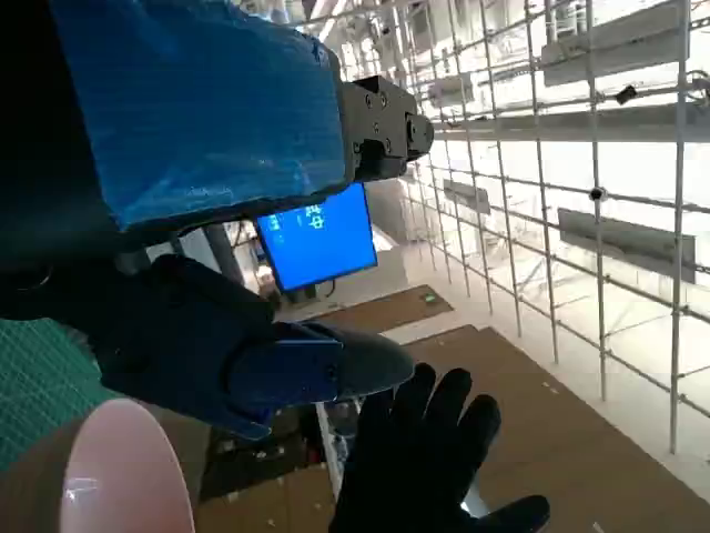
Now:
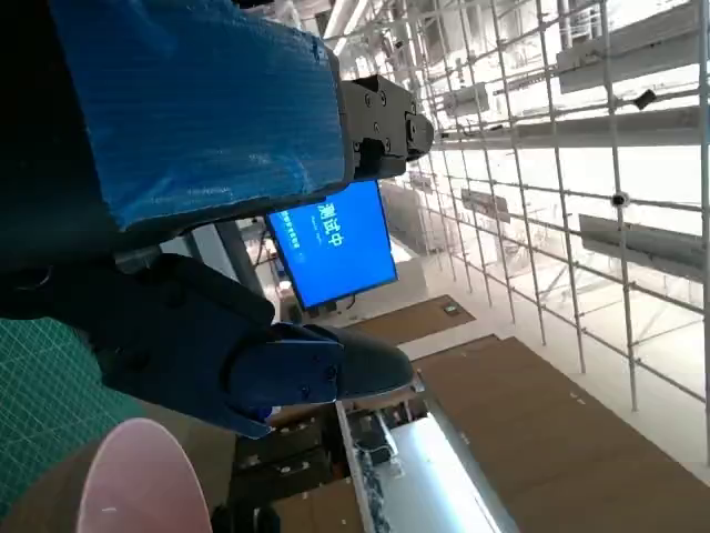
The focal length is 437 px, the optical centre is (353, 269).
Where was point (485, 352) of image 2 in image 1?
[463, 342]
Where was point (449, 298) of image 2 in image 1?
[429, 288]
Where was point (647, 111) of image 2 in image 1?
[627, 107]
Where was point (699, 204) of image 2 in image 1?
[673, 200]
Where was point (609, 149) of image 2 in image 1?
[589, 143]
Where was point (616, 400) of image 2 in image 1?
[586, 390]
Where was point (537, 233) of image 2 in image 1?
[516, 226]
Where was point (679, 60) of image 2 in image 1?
[659, 57]
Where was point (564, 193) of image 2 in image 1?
[544, 186]
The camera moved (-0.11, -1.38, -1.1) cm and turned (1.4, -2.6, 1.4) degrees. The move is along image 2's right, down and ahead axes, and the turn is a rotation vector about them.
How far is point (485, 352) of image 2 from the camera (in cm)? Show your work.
Same point in image 1: (463, 342)
Lens distortion: small
With the camera's turn undone = (463, 342) rotated by (-1.4, 2.6, -1.4) degrees = (487, 351)
Disparity in x = 487 − 485 = 2 px, too small to triangulate
Estimated depth ≈ 341.7 cm
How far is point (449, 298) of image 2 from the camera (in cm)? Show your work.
Same point in image 1: (429, 288)
Lens distortion: small
With the camera's turn undone = (429, 288) rotated by (-1.4, 2.6, -1.4) degrees = (450, 297)
Disparity in x = 450 − 449 = 1 px, too small to triangulate
Estimated depth ≈ 464.6 cm
